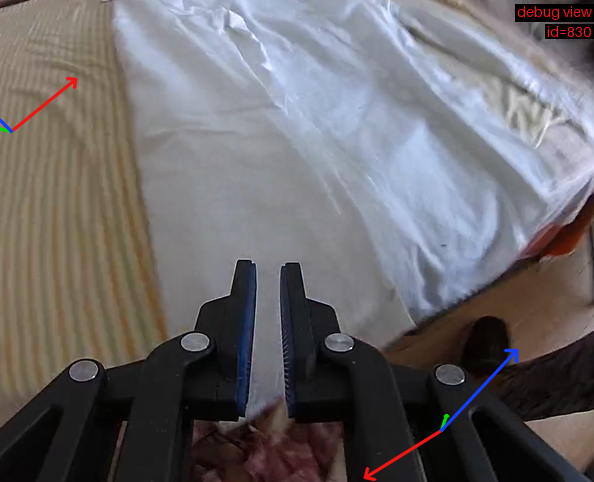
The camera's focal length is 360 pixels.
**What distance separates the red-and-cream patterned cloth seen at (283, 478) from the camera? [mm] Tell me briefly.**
Maybe 407 millimetres.

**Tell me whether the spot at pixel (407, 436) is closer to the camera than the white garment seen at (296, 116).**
yes

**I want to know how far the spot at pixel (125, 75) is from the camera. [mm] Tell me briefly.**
It's roughly 244 millimetres from the lens.

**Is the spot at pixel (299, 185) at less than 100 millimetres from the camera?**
no

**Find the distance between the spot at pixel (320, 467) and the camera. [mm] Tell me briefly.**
That's 431 millimetres.

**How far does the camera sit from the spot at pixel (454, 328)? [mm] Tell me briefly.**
Around 619 millimetres.

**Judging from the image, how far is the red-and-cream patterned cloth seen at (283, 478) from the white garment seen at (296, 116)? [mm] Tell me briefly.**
It comes to 442 millimetres.

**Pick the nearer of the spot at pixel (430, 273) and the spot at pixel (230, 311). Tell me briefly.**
The spot at pixel (230, 311) is closer to the camera.

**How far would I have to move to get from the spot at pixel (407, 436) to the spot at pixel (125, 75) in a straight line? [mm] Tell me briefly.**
Somewhere around 297 millimetres.

